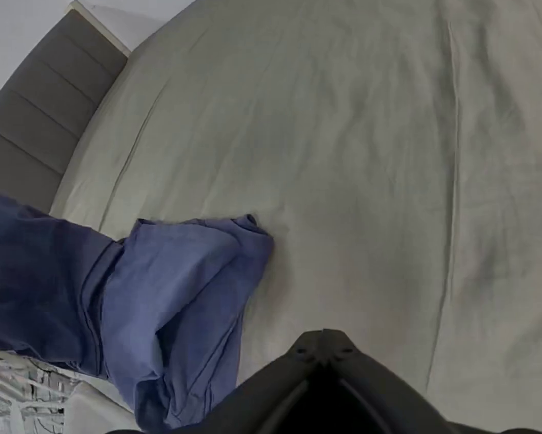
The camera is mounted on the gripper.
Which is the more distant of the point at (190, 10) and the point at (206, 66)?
the point at (190, 10)
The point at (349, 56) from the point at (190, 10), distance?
about 85.4 cm
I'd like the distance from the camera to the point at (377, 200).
about 19.0 cm
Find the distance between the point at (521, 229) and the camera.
about 12.7 cm
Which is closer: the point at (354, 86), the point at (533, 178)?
the point at (533, 178)
